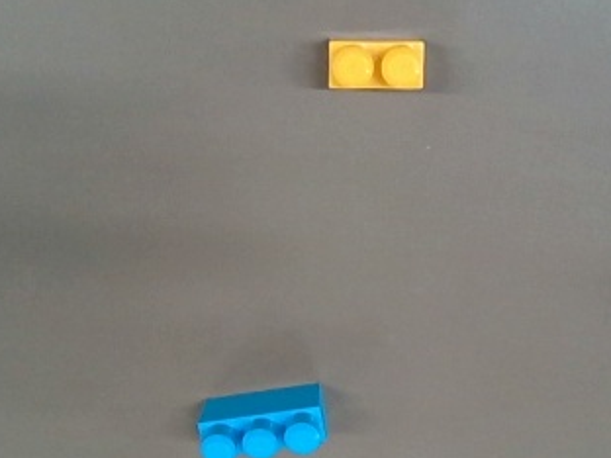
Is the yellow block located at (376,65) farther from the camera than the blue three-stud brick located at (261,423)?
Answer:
No
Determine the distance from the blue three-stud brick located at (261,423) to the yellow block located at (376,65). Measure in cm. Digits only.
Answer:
28.0
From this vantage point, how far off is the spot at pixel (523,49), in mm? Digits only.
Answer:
526
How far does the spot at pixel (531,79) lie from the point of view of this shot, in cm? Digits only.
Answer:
53.2
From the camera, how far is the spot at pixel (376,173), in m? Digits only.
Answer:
0.555
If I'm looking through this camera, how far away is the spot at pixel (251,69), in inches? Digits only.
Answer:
21.1
